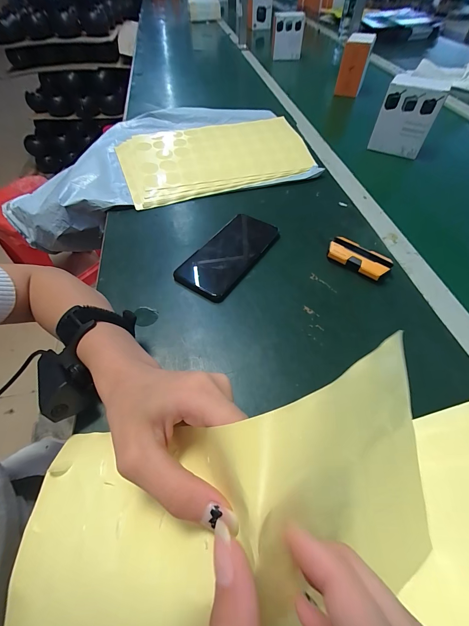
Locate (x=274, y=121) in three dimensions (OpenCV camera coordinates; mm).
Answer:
(85, -404, 565)

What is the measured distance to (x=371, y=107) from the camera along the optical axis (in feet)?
2.755

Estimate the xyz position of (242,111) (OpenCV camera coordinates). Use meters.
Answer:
(0.018, -0.444, 0.591)

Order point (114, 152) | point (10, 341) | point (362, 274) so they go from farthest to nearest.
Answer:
point (10, 341) > point (114, 152) > point (362, 274)

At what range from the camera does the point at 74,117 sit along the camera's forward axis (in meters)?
1.709

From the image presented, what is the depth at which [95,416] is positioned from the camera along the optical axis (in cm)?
24.6

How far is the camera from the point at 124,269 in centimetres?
35.0

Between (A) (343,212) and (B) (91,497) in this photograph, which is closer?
(B) (91,497)

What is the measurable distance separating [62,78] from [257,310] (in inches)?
84.68

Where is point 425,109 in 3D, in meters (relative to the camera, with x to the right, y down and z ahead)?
(0.348, -0.371, 0.489)

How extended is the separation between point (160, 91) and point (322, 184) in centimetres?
66.4

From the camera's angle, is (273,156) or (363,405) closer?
(363,405)

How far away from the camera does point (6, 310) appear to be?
0.250m

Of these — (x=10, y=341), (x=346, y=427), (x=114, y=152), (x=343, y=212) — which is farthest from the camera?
(x=10, y=341)

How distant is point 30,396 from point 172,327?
109.7 cm

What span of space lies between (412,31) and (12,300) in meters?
1.740

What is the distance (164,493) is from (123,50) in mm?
2208

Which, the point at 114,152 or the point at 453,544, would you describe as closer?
the point at 453,544

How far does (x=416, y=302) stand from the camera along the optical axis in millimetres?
330

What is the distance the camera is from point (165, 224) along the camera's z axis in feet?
1.358

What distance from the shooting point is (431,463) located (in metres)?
0.219

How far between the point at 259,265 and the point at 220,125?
37.5cm

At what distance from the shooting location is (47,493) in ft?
0.656
